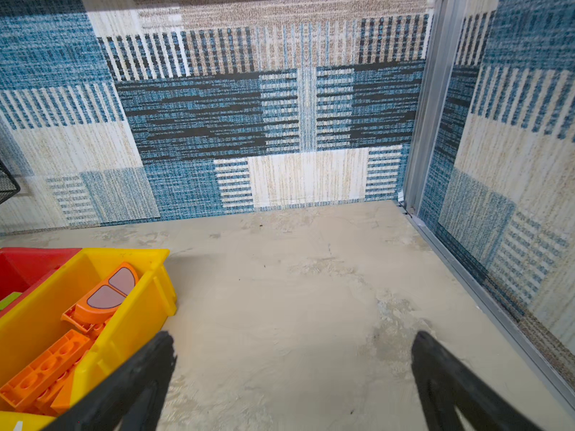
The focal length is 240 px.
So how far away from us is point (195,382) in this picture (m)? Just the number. 0.257
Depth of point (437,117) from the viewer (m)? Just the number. 0.447
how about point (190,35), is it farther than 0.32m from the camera yes
